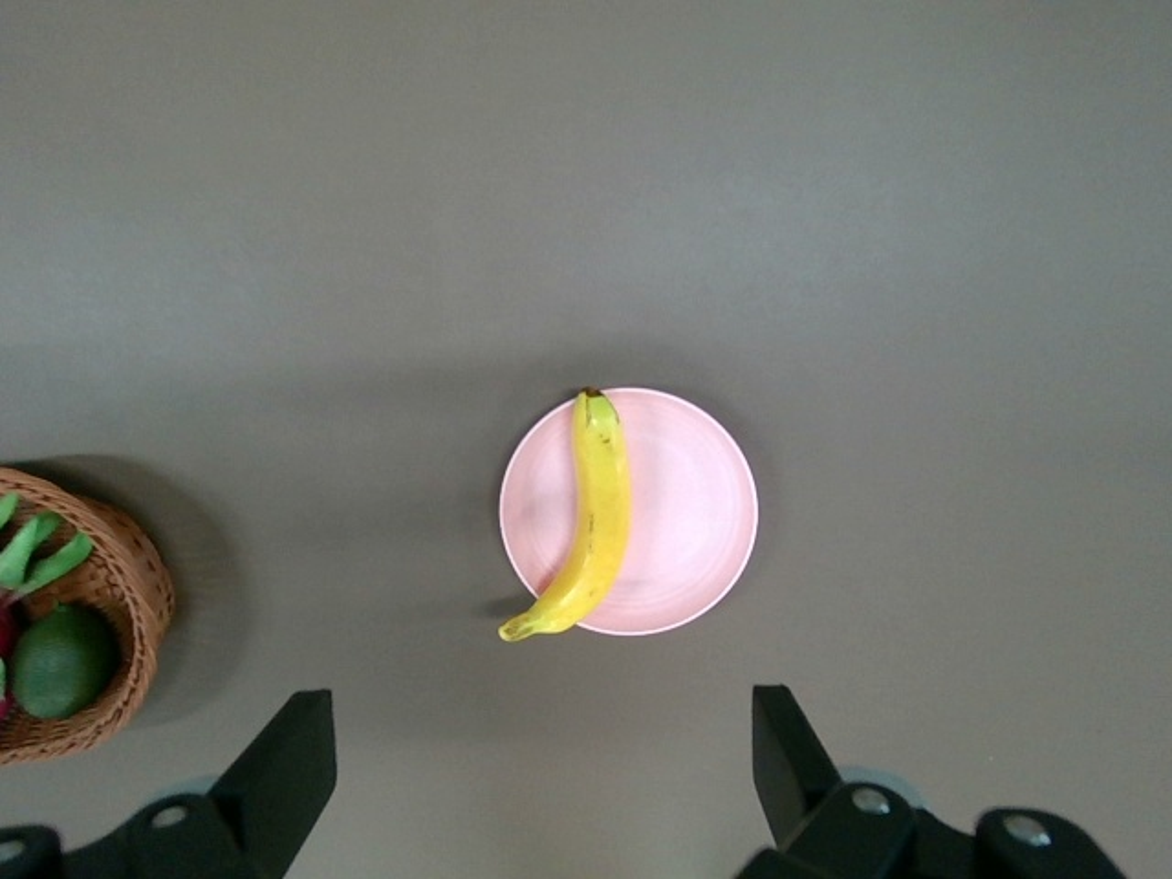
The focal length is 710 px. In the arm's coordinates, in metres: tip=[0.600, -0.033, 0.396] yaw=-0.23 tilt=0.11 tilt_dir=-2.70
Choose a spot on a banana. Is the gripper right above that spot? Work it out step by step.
Banana: pixel (583, 581)
Spot straight below the gripper: (610, 437)
Gap right in the picture ≈ -0.022 m
Gap up in the picture ≈ -0.108 m
Picture right, in the arm's axes = (cos(yaw), sin(yaw)) = (cos(-0.23), sin(-0.23)) = (0.974, -0.228)
Picture up, in the arm's axes = (-sin(yaw), cos(yaw)) = (0.228, 0.974)
Move = gap right × picture right + gap up × picture up = -0.022 × (0.974, -0.228) + (-0.108) × (0.228, 0.974) = (-0.046, -0.100) m
New position = tip + move = (0.600, -0.033) + (-0.046, -0.100) = (0.554, -0.133) m
Length of the move = √((-0.046)² + (-0.100)²) = 0.110 m
Lined up (within 0.02 m)? 0.110 ≥ 0.02, so no
